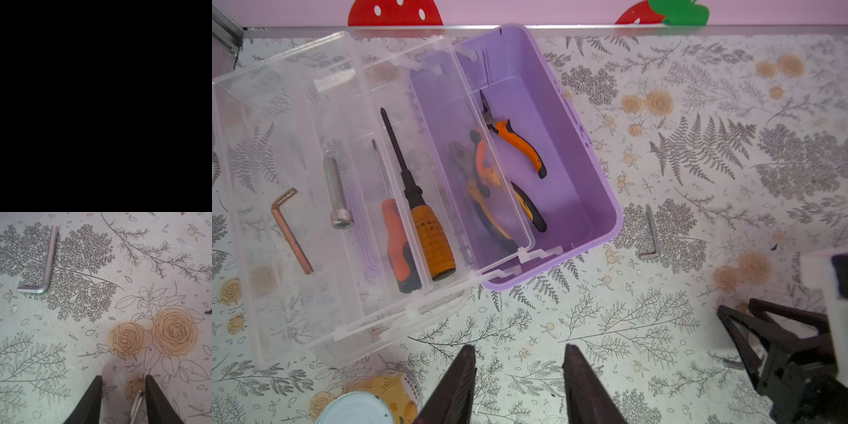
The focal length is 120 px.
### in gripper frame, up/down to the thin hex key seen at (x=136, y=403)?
down: 1.6 cm

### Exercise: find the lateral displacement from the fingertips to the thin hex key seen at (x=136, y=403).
right: 1.2 cm

